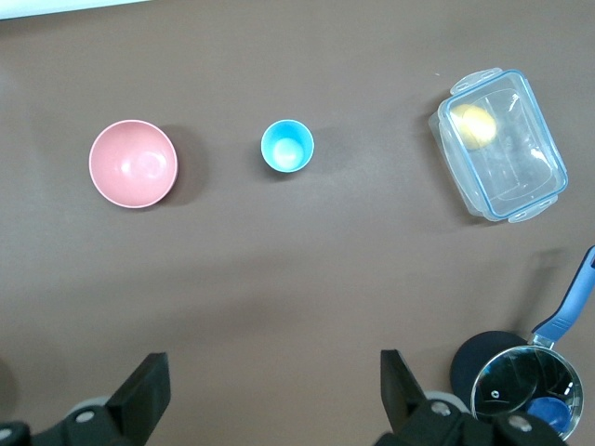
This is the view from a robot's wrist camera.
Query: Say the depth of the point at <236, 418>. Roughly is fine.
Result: 617 mm
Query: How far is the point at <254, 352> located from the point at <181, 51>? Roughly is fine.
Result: 519 mm
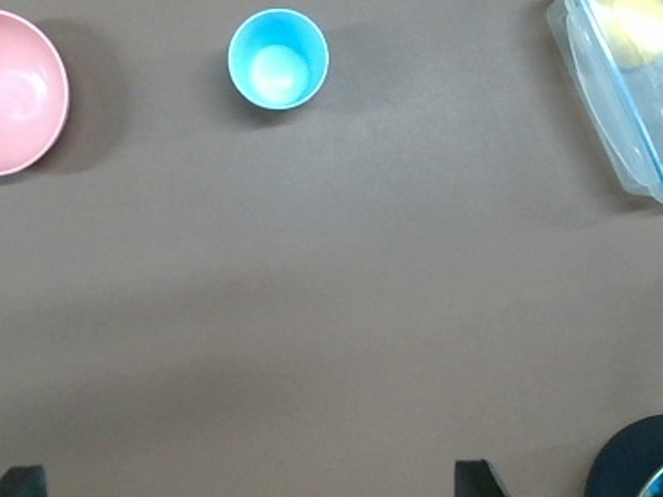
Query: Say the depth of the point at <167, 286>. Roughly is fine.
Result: 608 mm
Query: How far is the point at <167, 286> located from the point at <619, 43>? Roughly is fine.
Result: 437 mm
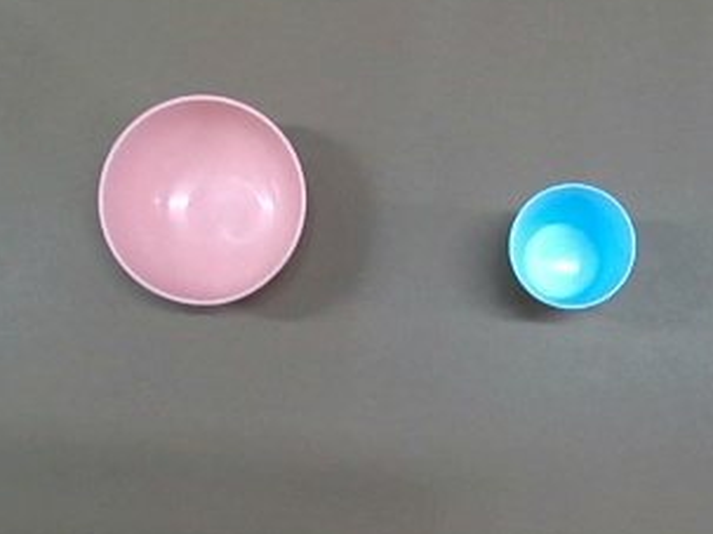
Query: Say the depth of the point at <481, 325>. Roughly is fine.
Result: 628 mm
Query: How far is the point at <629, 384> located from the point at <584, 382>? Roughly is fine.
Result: 31 mm
